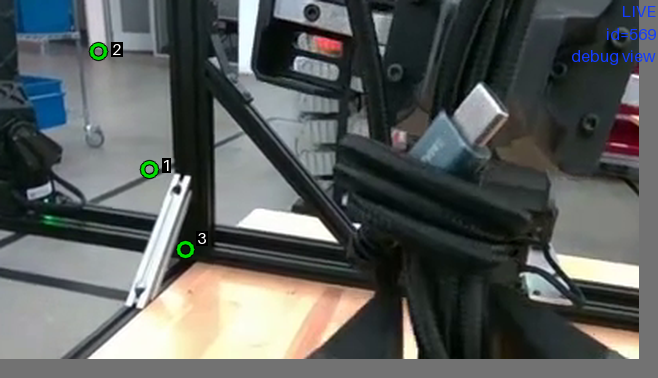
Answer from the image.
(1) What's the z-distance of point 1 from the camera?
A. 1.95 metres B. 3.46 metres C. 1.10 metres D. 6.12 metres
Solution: B
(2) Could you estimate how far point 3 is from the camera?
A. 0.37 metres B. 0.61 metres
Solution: B
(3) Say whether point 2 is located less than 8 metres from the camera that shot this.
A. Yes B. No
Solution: A
